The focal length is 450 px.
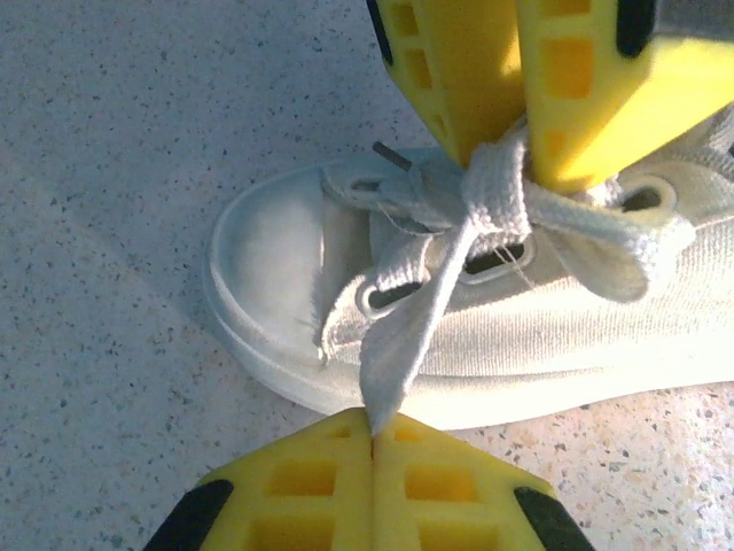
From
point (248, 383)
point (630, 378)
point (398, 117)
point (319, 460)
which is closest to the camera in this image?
point (319, 460)

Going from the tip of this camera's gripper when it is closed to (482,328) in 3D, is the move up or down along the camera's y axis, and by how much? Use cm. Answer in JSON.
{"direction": "up", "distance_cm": 1.9}

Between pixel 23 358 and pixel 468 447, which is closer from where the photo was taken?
pixel 468 447

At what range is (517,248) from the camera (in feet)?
0.391

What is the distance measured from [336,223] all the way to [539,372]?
7.7 centimetres

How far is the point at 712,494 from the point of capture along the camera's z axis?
0.145 metres

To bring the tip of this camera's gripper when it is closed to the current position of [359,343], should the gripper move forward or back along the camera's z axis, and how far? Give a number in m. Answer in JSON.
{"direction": "forward", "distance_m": 0.043}

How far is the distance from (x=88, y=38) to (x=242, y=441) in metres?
0.280

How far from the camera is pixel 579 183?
92mm

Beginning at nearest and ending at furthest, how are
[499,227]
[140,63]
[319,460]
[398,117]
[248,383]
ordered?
[319,460] → [499,227] → [248,383] → [398,117] → [140,63]

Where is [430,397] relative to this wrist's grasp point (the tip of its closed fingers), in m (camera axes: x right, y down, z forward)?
(0.018, 0.003, 0.041)

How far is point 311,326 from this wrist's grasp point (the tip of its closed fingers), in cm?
5.2

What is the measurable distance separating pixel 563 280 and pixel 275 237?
8.8 centimetres

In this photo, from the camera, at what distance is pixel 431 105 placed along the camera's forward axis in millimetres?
112

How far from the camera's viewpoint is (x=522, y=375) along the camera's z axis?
0.129 meters

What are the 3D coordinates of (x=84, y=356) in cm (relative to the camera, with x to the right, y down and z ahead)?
(-12.7, 3.7, 19.8)

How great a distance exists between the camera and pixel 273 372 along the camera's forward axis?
147 mm

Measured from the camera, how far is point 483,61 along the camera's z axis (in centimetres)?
10.3

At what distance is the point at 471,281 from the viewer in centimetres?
12.5

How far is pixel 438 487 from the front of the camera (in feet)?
0.234

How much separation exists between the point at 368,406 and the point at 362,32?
234 mm

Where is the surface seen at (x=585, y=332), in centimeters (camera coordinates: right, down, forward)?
(5.9, 1.6, 12.0)

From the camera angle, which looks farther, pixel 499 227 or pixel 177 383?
pixel 177 383

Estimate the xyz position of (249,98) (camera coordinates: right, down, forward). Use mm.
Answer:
(-65, -97, 245)

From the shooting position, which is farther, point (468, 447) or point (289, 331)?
point (289, 331)

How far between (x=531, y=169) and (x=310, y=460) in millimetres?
70

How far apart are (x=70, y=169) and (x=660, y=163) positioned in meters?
0.274
